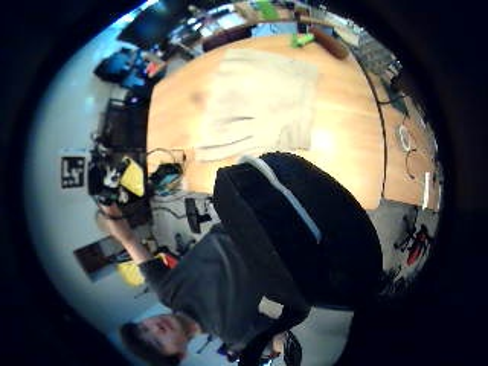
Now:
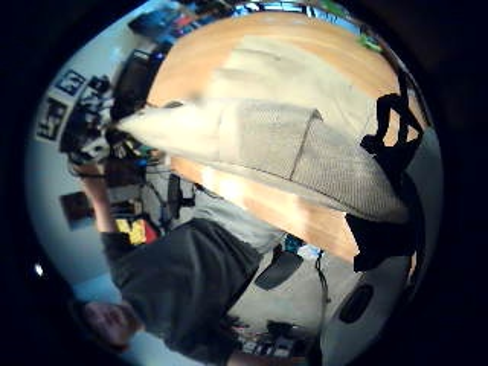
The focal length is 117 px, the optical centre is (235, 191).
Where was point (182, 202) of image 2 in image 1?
[198, 220]
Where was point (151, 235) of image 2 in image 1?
[174, 264]
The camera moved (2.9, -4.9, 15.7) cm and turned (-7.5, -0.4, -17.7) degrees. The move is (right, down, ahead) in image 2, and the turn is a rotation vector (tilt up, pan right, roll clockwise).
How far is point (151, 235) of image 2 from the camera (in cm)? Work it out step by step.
Same point in image 1: (174, 264)
Lens distortion: too large to triangulate
Depth ≈ 117.5 cm
